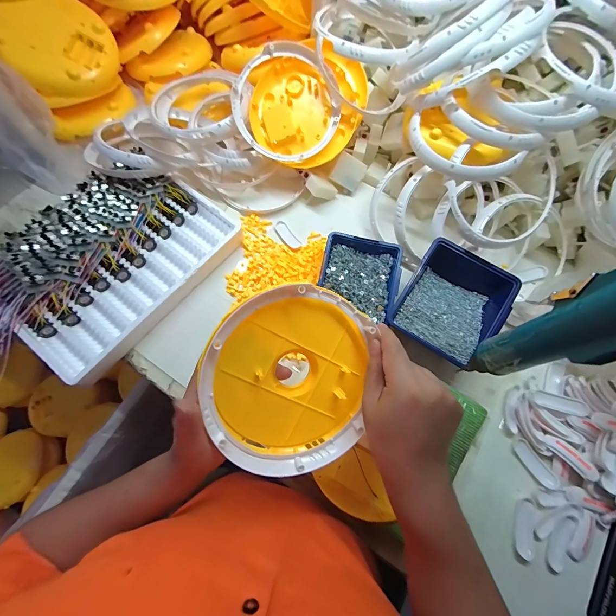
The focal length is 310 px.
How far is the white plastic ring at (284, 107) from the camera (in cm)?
53.1
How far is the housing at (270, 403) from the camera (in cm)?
30.1
